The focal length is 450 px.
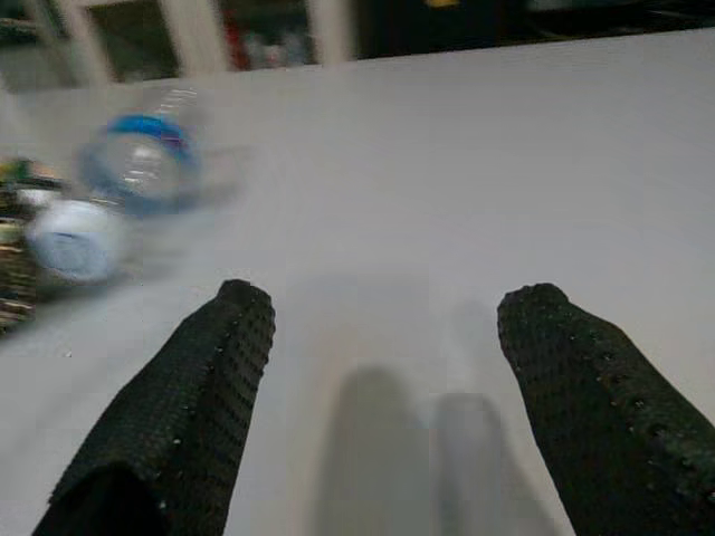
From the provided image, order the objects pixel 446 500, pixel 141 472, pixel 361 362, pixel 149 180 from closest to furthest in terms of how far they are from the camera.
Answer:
1. pixel 141 472
2. pixel 446 500
3. pixel 361 362
4. pixel 149 180

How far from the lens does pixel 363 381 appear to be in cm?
14.7

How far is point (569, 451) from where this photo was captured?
7.4 cm

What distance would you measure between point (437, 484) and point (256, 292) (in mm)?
68

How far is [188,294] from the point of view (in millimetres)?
201

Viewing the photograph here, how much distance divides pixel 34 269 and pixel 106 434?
0.16 meters

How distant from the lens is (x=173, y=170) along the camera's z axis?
9.44 inches

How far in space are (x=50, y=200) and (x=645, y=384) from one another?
8.23 inches

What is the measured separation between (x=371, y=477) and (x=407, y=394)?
0.093ft

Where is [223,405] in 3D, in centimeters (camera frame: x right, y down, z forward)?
(-2.0, 2.2, 7.2)

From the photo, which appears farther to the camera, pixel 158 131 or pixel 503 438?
pixel 158 131

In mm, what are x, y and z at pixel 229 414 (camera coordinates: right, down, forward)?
(-20, 24, 74)

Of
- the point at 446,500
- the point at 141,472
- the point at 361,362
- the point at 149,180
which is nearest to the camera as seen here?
the point at 141,472

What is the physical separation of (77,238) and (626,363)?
0.19 meters

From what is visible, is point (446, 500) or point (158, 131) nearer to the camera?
point (446, 500)

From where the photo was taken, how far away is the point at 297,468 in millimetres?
124

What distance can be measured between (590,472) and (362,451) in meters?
0.07

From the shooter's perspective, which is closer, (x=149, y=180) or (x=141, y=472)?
(x=141, y=472)

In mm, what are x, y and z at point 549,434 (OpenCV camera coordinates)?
(35, 31, 82)

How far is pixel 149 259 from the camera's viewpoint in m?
0.23

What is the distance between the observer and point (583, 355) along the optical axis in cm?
7.0

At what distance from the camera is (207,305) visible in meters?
0.09

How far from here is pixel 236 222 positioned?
0.25 meters
